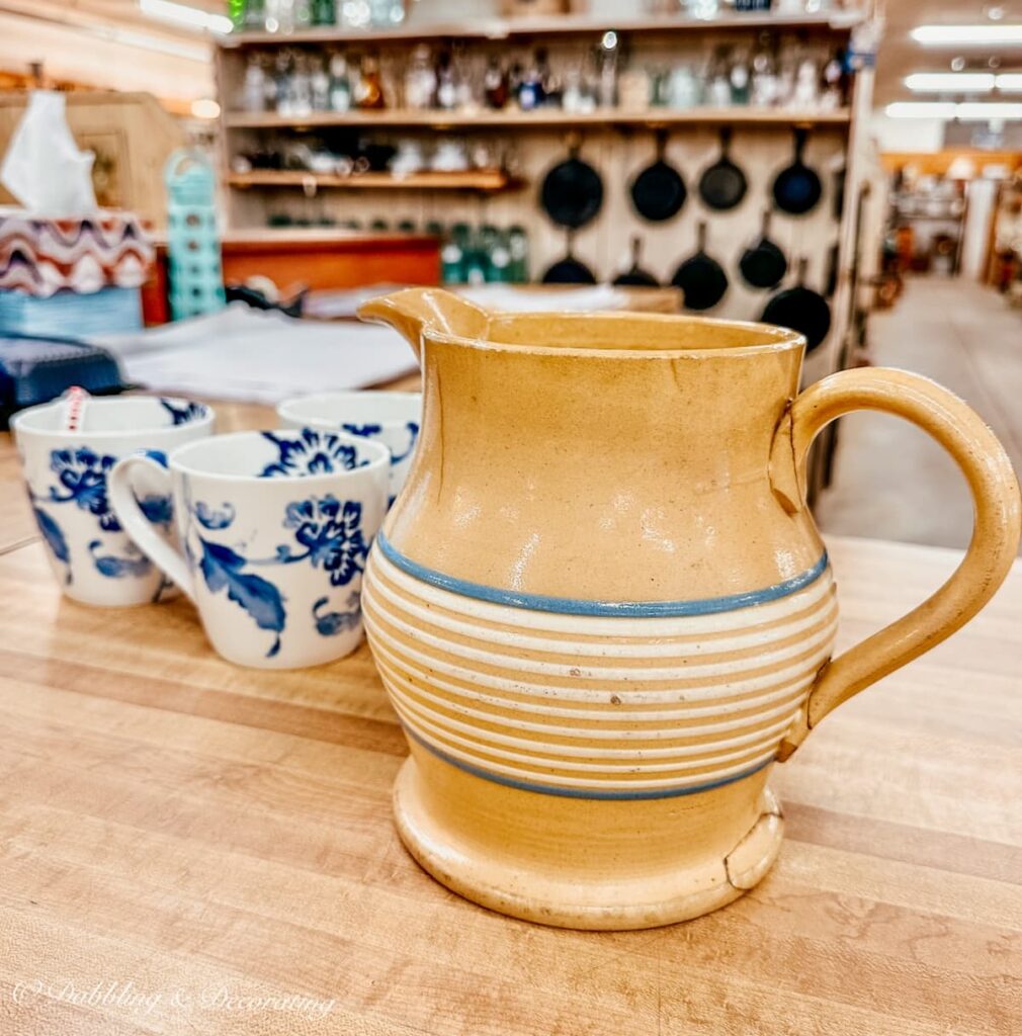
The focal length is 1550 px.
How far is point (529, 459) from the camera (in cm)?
53.4
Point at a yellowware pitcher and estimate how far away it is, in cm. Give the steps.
Location: (624, 600)
Edge pixels: (520, 916), (717, 326)
Span in the image = sqrt((717 - 520)^2 + (916 - 326)^2) = 622 px
Real span: about 21.4 cm
Depth = focal length * real span / span in the image = 1550 * 21.4 / 622 = 53.3 cm
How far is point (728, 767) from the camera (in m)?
0.54
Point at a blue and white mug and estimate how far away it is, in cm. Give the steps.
Location: (267, 537)
Edge pixels: (131, 457), (360, 608)
Span in the image = sqrt((360 - 131)^2 + (608 - 457)^2) = 274 px
Real span: about 10.6 cm
Depth = focal length * real span / span in the image = 1550 * 10.6 / 274 = 60.0 cm
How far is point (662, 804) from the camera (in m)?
0.54
